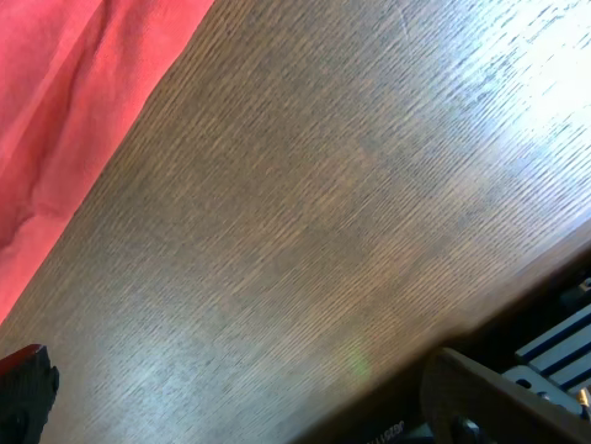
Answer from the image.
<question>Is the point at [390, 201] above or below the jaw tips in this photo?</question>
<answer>In the photo, the point at [390, 201] is above the jaw tips.</answer>
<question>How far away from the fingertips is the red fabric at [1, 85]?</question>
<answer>The fingertips are 13.8 cm from the red fabric at [1, 85].</answer>
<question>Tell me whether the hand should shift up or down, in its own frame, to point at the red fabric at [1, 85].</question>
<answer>To aim directly at the red fabric at [1, 85], the end effector must shift, in its own frame, up.</answer>
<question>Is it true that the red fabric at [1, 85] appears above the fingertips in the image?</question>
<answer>Yes.</answer>
